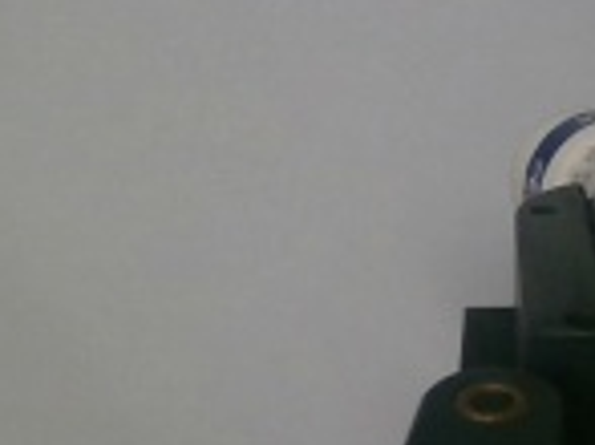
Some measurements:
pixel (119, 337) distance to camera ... 24 centimetres
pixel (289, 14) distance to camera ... 24 centimetres
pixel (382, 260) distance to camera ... 21 centimetres
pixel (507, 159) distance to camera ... 20 centimetres
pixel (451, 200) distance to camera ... 21 centimetres
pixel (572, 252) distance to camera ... 9 centimetres
